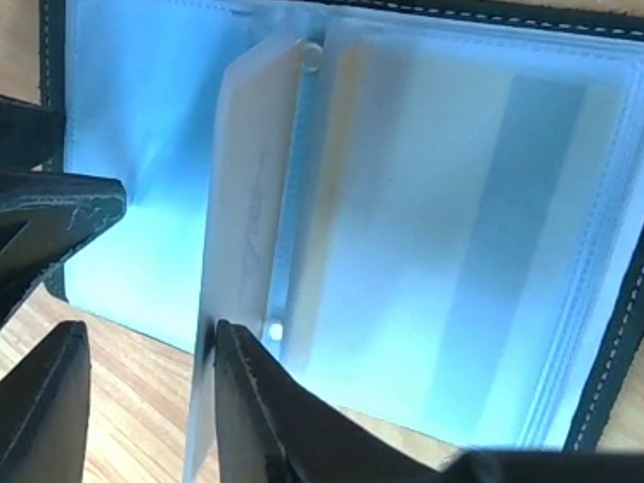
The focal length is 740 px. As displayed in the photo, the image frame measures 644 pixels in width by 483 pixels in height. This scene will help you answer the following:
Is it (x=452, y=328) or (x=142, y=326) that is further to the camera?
(x=142, y=326)

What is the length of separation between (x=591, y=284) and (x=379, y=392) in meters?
0.057

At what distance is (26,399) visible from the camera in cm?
9.3

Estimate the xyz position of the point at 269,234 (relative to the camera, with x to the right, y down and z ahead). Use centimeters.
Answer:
(-1.3, -0.2, 17.7)

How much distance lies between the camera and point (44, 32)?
0.627 ft

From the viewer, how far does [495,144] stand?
16.3 cm

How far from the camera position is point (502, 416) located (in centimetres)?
19.1

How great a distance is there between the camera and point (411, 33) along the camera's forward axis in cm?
16.1

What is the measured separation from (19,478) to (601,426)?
0.472 ft

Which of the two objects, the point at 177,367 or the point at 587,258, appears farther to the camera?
the point at 177,367

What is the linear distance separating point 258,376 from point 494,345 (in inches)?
3.55

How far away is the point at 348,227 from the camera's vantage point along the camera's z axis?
181 mm

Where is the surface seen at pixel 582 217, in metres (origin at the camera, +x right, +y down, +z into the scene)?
(0.051, -0.005, 0.165)

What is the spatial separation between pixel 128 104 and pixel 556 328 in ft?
0.374

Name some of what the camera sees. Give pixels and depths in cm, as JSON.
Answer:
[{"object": "credit cards", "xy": [461, 215], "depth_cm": 17.2}, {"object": "thin pale leaf", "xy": [251, 167], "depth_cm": 15.4}]

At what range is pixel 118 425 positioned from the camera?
0.242 metres

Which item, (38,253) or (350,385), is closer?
(38,253)

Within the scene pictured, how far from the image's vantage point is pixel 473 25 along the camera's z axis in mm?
159
